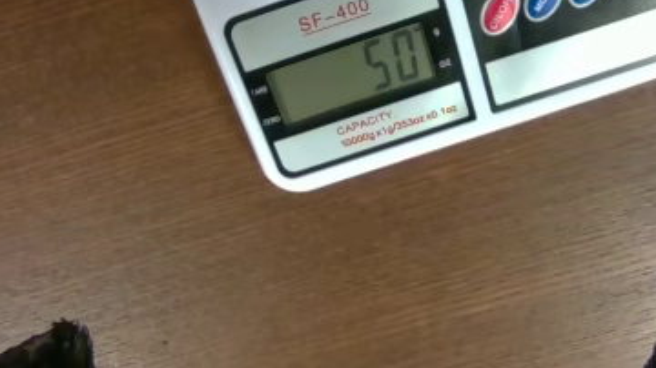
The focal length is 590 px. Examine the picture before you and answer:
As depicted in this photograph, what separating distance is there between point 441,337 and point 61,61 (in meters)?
0.173

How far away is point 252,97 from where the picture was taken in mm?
192

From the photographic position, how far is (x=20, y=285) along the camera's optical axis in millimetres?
235

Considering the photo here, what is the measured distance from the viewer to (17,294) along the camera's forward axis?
0.774ft

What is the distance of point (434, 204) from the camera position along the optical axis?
0.714 ft

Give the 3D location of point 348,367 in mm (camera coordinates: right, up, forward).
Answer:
(9, -72, 236)

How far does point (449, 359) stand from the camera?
0.233 meters

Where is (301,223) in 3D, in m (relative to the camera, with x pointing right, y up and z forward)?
(-0.009, -0.014, 0.222)

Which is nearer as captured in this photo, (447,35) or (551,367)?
(447,35)

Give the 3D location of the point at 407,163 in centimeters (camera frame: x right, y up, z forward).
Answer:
(2.9, 0.8, 21.4)

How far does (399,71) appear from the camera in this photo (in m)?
0.188

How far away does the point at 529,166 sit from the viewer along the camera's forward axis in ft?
0.695

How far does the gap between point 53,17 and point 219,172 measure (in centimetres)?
7.7

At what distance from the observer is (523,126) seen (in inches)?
8.19

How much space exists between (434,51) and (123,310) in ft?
0.498

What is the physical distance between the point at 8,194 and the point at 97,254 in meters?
0.038

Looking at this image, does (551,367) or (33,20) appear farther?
(551,367)

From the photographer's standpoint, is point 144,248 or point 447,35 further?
point 144,248

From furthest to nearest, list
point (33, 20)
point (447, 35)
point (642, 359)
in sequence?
point (642, 359), point (33, 20), point (447, 35)

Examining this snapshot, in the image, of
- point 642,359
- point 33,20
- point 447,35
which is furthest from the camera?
point 642,359

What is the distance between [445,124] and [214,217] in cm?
9.2

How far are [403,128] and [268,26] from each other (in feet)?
0.177

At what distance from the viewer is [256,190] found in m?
0.220
